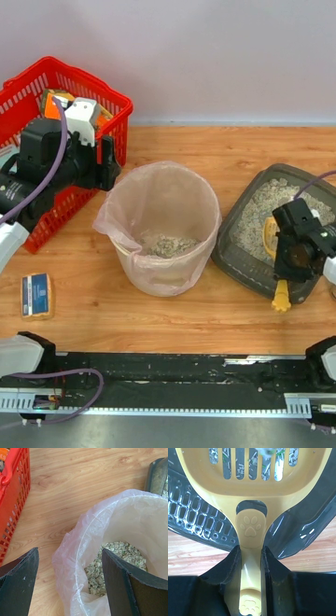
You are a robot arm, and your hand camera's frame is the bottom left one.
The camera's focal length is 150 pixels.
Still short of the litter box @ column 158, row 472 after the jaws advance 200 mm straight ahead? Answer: Yes
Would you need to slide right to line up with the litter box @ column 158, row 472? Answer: Yes
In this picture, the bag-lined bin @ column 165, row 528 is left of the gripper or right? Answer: Right
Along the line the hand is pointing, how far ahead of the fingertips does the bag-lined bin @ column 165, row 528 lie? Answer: Around 10.8 cm
